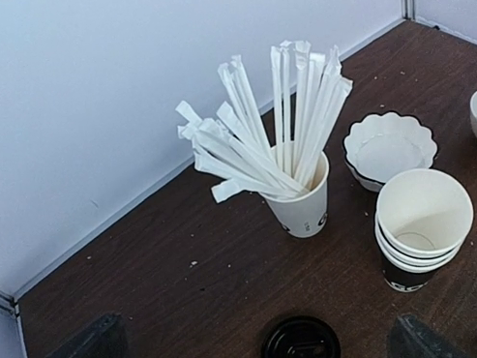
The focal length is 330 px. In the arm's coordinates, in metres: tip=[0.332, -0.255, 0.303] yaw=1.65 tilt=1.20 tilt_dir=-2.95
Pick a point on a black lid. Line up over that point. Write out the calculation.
Black lid: at (301, 351)
Going straight down, the gripper lands: below the image
Gap right in the image: about -0.028 m
Gap up in the image: about 0.047 m
Image right, in the arm's axes = (cos(yaw), sin(yaw)) = (cos(1.65), sin(1.65)) = (-0.079, 0.997)
Image up, in the arm's axes = (-sin(yaw), cos(yaw)) = (-0.997, -0.079)
Move = gap right * image right + gap up * image up = -0.028 * (-0.079, 0.997) + 0.047 * (-0.997, -0.079) = (-0.045, -0.032) m
New position = tip + move = (0.332, -0.255) + (-0.045, -0.032) = (0.287, -0.287) m
Distance to move = sqrt((-0.045)^2 + (-0.032)^2) = 0.055 m
Lined up to begin with (within 0.02 m)? 0.055 >= 0.02, so no
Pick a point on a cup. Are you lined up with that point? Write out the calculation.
Cup: at (424, 207)
Going straight down, the gripper lands: below the image
Gap right in the image: about 0.119 m
Gap up in the image: about 0.146 m
Image right, in the arm's axes = (cos(yaw), sin(yaw)) = (cos(1.65), sin(1.65)) = (-0.079, 0.997)
Image up, in the arm's axes = (-sin(yaw), cos(yaw)) = (-0.997, -0.079)
Move = gap right * image right + gap up * image up = 0.119 * (-0.079, 0.997) + 0.146 * (-0.997, -0.079) = (-0.155, 0.107) m
New position = tip + move = (0.332, -0.255) + (-0.155, 0.107) = (0.177, -0.148) m
Distance to move = sqrt((-0.155)^2 + 0.107^2) = 0.188 m
Lined up (within 0.02 m)? 0.188 >= 0.02, so no
